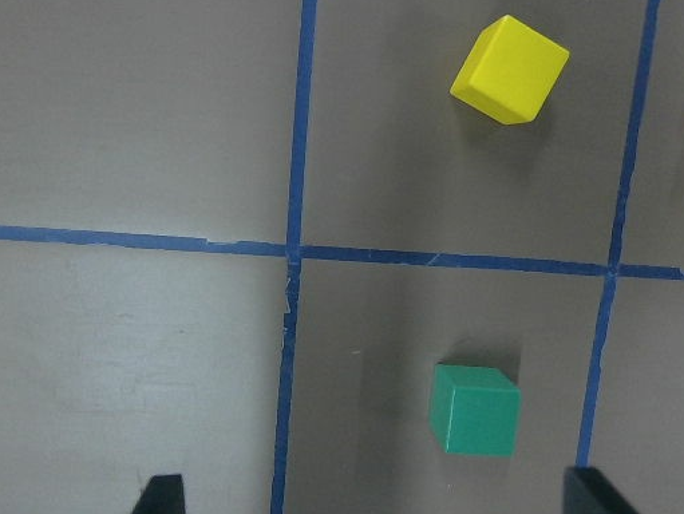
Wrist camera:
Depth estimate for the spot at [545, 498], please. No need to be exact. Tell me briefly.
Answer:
The spot at [545, 498] has a depth from the camera of 0.50 m.
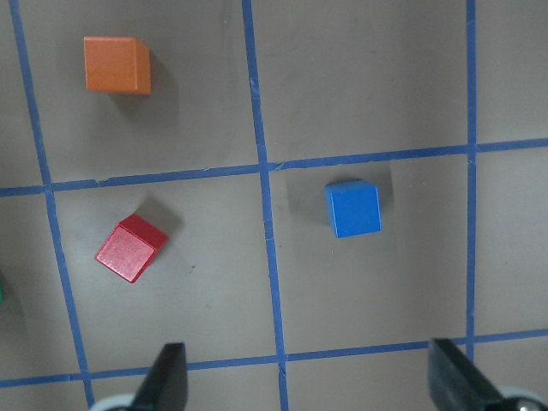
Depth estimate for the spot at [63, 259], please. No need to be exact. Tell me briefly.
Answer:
The spot at [63, 259] has a depth from the camera of 0.47 m.
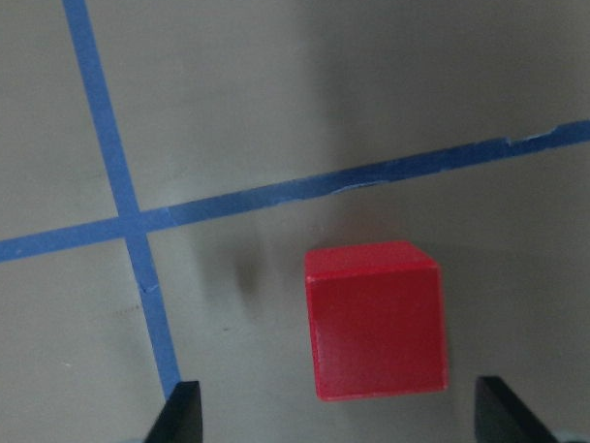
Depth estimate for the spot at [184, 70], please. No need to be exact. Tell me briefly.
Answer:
The spot at [184, 70] has a depth from the camera of 0.20 m.
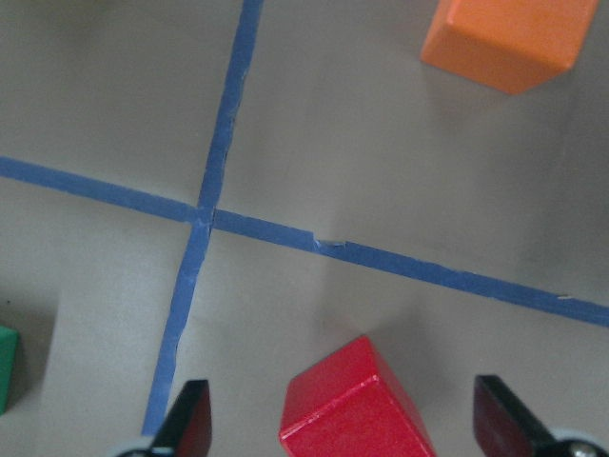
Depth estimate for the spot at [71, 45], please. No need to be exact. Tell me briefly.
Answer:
The spot at [71, 45] has a depth from the camera of 0.21 m.
